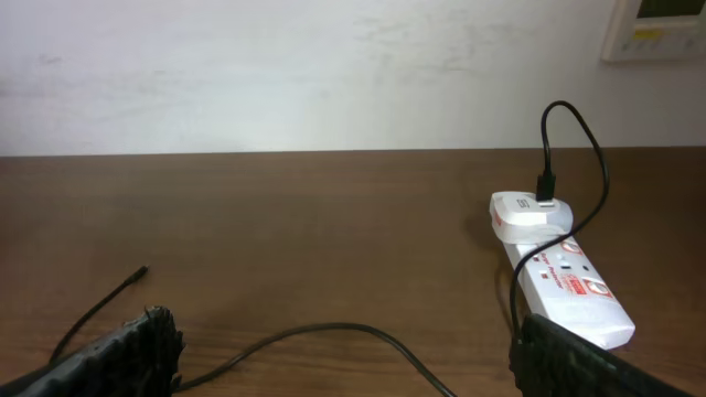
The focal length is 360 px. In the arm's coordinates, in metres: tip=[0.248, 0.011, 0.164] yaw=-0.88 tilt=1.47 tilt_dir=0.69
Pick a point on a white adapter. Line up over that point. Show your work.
White adapter: at (527, 213)
Where the gripper would land: below the image
Error right in the image ~ 0.163 m
Error up in the image ~ 0.224 m
Image right, in the arm's axes = (cos(yaw), sin(yaw)) = (cos(-0.88), sin(-0.88)) = (0.637, -0.771)
Image up, in the arm's axes = (-sin(yaw), cos(yaw)) = (0.771, 0.637)
Move = error right * image right + error up * image up = 0.163 * (0.637, -0.771) + 0.224 * (0.771, 0.637) = (0.277, 0.017) m
Goal = tip + move = (0.248, 0.011) + (0.277, 0.017) = (0.525, 0.028) m
Length of the move = sqrt(0.277**2 + 0.017**2) = 0.278 m
Lined up before the move (within 0.02 m)? 0.278 >= 0.02, so no
